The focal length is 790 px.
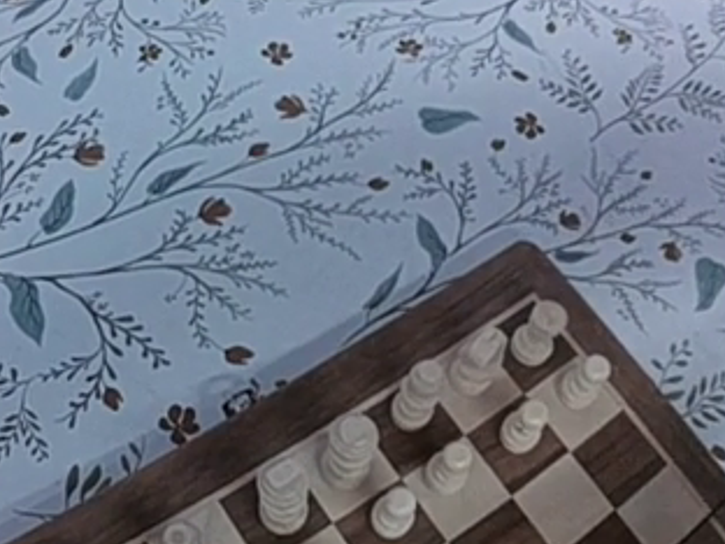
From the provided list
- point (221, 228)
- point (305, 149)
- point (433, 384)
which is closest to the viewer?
point (433, 384)

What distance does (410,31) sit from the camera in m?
0.439

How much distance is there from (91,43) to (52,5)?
0.148ft

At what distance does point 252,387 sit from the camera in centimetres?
32.8

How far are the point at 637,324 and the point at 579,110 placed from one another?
0.425ft

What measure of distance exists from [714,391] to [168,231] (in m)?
0.267

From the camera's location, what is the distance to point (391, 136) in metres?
0.399

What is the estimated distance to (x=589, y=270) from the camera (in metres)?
0.372

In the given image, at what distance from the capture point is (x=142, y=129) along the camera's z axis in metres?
0.389

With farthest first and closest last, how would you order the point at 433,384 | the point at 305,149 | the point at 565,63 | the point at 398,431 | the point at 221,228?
1. the point at 565,63
2. the point at 305,149
3. the point at 221,228
4. the point at 398,431
5. the point at 433,384

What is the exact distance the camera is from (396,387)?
0.307 metres

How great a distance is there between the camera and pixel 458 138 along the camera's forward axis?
0.403m

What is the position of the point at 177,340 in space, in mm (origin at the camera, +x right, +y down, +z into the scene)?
(-79, 30, 335)

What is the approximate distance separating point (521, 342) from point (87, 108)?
9.86 inches

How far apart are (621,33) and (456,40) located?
11.0 cm

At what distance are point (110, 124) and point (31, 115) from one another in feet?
0.149

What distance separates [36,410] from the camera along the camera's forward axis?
12.29 inches

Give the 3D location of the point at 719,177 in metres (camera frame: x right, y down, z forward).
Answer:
(0.199, -0.051, 0.410)

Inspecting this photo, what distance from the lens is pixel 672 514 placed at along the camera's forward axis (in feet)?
0.952

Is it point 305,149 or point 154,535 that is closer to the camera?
point 154,535

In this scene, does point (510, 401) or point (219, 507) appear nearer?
point (219, 507)

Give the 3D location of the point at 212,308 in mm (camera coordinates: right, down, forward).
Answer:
(-66, 16, 344)

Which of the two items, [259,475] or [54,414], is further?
[54,414]
